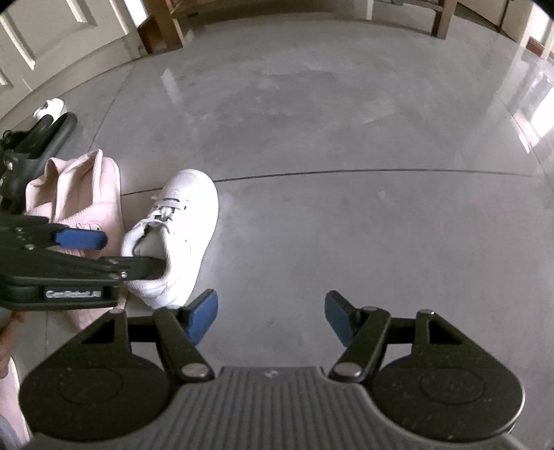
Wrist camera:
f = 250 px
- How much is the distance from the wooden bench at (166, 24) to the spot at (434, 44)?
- 60.3 cm
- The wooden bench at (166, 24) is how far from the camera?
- 38.4 cm
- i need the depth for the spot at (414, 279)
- 21.8 cm
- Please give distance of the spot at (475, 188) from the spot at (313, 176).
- 21.0 cm
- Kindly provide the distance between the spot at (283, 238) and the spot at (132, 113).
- 34.6 cm
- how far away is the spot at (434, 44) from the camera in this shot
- 39.1 cm
